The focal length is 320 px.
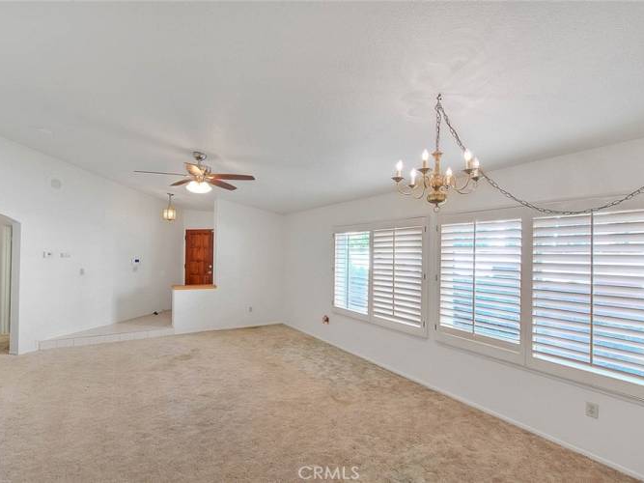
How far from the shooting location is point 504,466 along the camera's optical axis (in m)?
2.43

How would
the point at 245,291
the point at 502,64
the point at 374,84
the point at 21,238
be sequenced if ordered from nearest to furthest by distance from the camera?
1. the point at 502,64
2. the point at 374,84
3. the point at 21,238
4. the point at 245,291

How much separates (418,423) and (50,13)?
13.4 ft

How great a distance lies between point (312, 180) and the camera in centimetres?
438

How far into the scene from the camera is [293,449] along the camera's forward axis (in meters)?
2.55

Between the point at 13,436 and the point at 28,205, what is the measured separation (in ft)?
11.9

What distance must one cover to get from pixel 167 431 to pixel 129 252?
5.09 m

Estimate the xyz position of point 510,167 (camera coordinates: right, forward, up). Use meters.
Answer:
(1.84, 3.16, 0.72)

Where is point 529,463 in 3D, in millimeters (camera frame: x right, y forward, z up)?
(1580, 2475, -1691)

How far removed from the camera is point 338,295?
5459mm

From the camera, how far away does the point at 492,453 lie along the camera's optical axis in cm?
258

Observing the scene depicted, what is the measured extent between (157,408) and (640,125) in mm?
4639

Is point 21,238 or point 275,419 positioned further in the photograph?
point 21,238

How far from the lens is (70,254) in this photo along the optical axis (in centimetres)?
544

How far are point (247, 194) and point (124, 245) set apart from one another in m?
3.04

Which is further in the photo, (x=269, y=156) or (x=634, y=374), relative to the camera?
(x=269, y=156)

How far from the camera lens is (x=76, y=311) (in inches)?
219

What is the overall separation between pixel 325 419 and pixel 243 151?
2936 millimetres

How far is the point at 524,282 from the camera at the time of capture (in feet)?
9.73

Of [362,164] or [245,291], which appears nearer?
[362,164]

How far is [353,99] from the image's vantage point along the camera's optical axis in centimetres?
224

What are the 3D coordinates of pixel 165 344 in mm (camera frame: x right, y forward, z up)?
(-2709, 5425, -1773)

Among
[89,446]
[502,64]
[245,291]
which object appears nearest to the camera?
[502,64]
